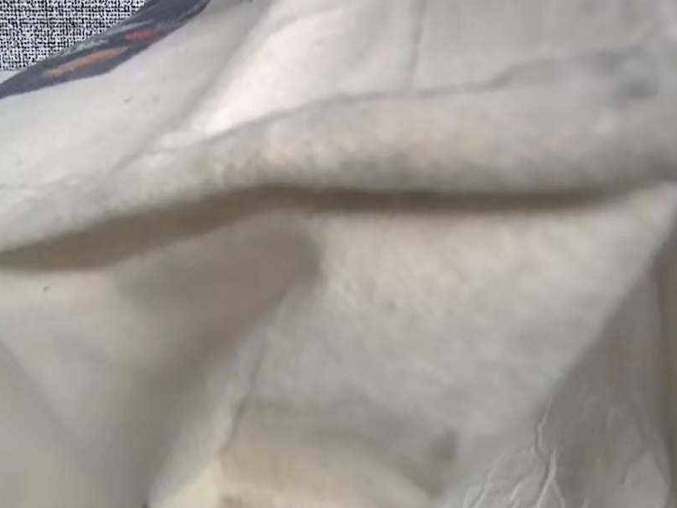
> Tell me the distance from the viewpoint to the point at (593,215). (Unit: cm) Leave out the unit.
6.2
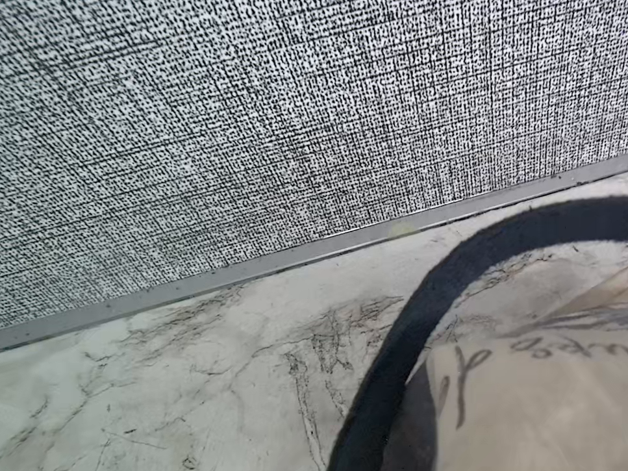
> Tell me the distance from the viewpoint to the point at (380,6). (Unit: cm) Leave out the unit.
32.8
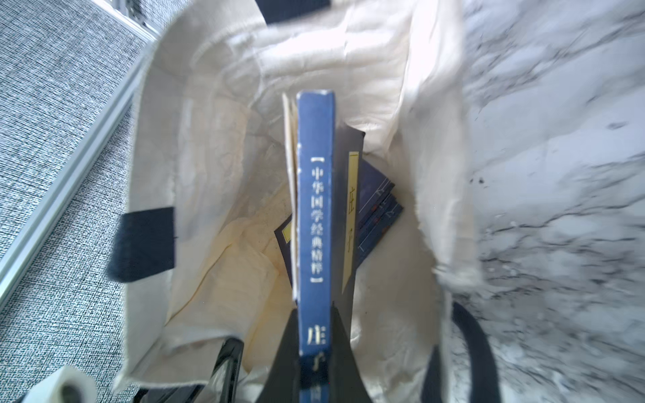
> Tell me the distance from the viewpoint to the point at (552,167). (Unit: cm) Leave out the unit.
18.5
